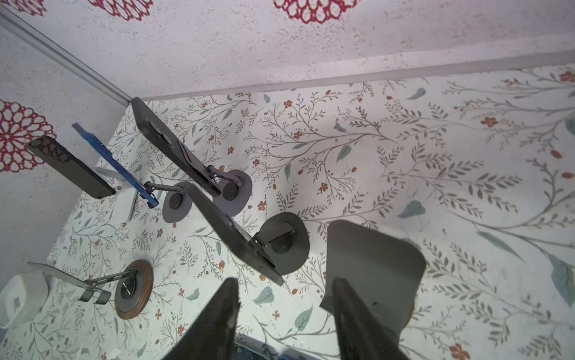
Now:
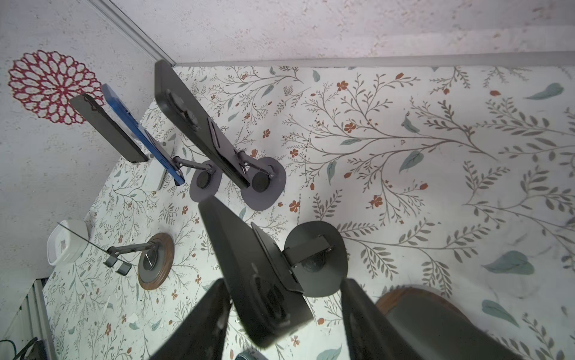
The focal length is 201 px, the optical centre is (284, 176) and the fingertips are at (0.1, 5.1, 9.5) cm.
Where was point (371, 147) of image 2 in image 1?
[315, 147]
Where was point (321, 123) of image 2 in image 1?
[275, 135]
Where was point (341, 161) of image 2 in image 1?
[294, 162]
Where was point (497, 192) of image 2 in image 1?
[399, 164]
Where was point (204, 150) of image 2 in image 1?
[179, 164]
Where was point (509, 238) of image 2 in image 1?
[409, 193]
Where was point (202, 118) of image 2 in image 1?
[174, 139]
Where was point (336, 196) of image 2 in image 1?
[294, 190]
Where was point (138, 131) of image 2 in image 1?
[113, 160]
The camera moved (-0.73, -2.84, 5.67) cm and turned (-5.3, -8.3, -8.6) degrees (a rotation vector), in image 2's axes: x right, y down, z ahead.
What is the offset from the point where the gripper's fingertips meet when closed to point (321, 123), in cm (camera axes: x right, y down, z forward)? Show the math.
Same point in image 1: (275, 135)
Lens distortion: small
Corrected for the turn = (275, 135) rotated by (5.3, 8.3, 8.6) degrees = (312, 116)
Shift in x = 312 - 321 = -9 px, too small to triangulate
Depth ~ 31.8 cm
Right of the camera ~ 5.7 cm
Down from the camera ~ -7.8 cm
Offset = (right, down, depth) - fingertips = (5.7, -7.8, 31.8) - (0.1, 5.1, 9.5) = (5.6, -12.9, 22.3) cm
Between the fingers? no
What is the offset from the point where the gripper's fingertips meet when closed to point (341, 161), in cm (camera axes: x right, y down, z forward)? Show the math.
Same point in image 1: (294, 162)
Lens distortion: small
Corrected for the turn = (294, 162) rotated by (5.3, 8.3, 8.6) degrees = (327, 147)
Shift in x = 327 - 341 = -14 px
Pixels from centre = 327 - 284 = 43 px
Depth = (focal length * move right - pixels from centre * move ahead) / shift = (201 * (-0.73) - 43 * 5.67) / (-14) = (-146.73 - 243.81) / (-14) = -390.54 / (-14) = 27.9 cm
Right of the camera ~ 7.9 cm
Down from the camera ~ -1.9 cm
Offset = (right, down, depth) - fingertips = (7.9, -1.9, 27.9) - (0.1, 5.1, 9.5) = (7.8, -7.0, 18.4) cm
Between the fingers? no
